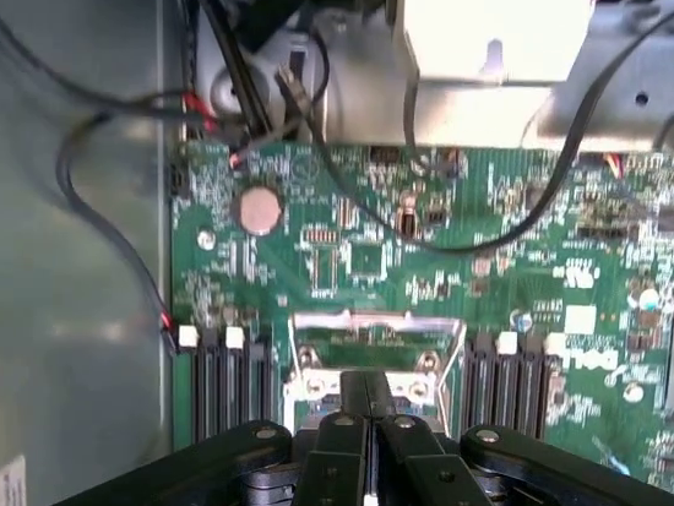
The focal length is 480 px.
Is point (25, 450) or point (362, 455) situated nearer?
point (362, 455)

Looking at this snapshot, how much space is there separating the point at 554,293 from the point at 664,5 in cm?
13.2

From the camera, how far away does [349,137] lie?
0.745ft

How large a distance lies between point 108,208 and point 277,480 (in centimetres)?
11.5

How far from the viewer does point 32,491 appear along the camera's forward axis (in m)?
0.13

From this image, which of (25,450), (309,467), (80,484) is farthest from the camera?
(80,484)

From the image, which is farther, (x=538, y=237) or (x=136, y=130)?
(x=538, y=237)

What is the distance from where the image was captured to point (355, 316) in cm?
22.2

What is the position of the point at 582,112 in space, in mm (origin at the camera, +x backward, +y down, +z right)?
(-191, -56, 97)

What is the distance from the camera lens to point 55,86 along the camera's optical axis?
11.1 cm

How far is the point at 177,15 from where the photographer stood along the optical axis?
0.702ft

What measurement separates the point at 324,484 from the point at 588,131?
0.21m

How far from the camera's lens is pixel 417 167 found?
8.39 inches

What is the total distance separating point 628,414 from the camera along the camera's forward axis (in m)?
0.22

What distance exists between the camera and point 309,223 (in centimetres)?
21.8

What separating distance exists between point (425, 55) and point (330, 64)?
0.345ft

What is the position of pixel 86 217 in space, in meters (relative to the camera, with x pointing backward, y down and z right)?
(-0.152, -0.011, -0.080)

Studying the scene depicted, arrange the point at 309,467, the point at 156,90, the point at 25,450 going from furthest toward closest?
the point at 156,90 > the point at 25,450 > the point at 309,467

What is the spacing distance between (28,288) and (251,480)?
81 millimetres

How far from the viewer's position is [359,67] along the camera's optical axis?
0.22 meters

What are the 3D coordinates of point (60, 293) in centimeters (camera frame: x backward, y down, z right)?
(-14.1, 1.2, -8.2)

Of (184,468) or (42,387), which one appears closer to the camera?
(184,468)

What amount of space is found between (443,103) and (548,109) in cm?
4.9
